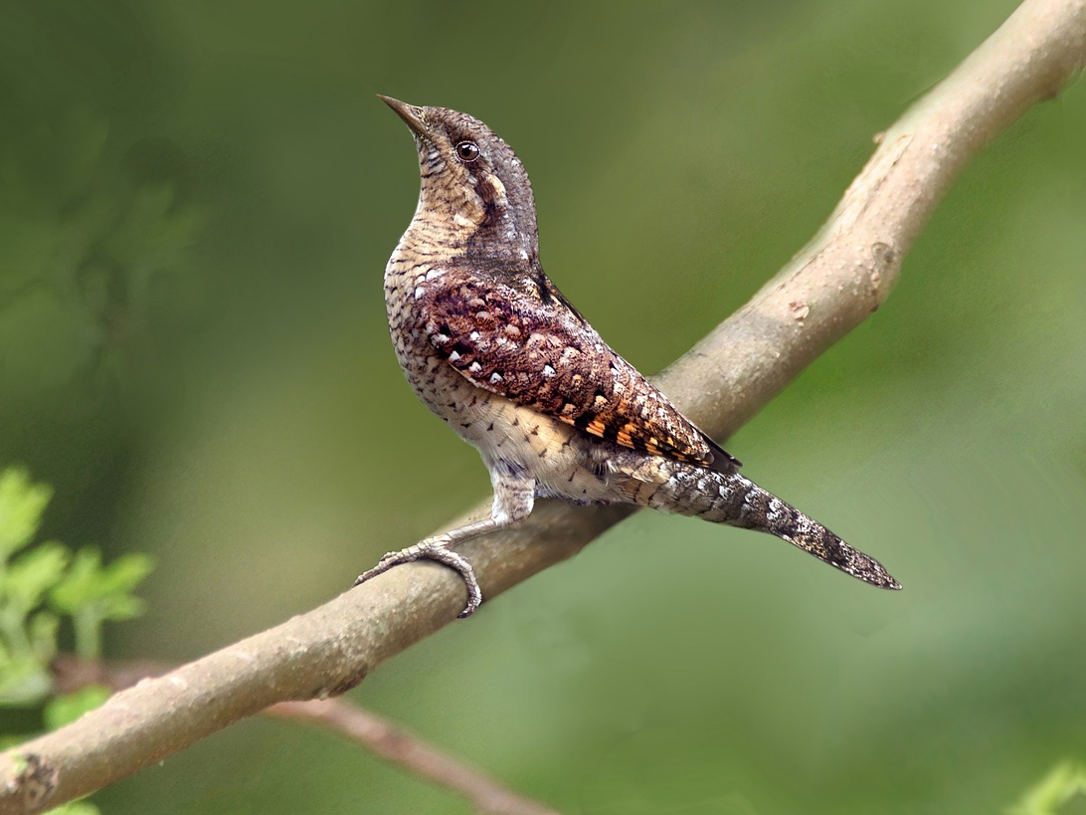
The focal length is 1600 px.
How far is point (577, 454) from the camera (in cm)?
36.2
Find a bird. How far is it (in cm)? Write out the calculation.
Location: (541, 370)
Opposite edges: (381, 95), (889, 588)
Span in the image = sqrt((889 - 381)**2 + (588 - 95)**2) = 708 px
Real span ~ 16.0 cm
Distance from the camera = focal length * real span / span in the image = 1600 * 16.0 / 708 = 36.2 cm
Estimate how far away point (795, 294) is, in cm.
41.8
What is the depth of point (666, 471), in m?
0.355
